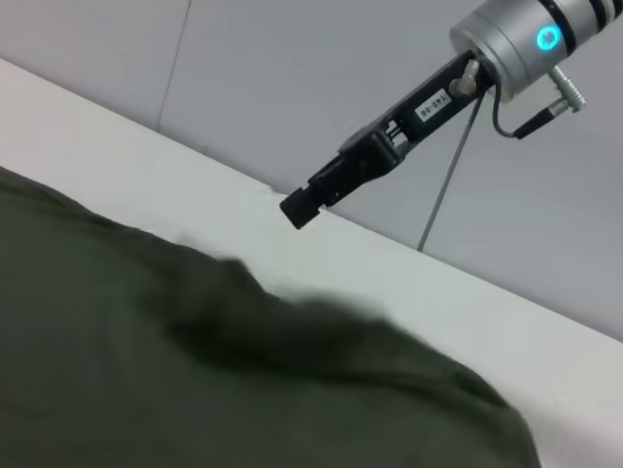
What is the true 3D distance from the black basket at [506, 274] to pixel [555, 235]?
no black basket in this image
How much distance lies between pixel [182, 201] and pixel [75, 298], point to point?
0.278 meters
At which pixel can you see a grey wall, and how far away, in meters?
[253, 13], 0.924 meters
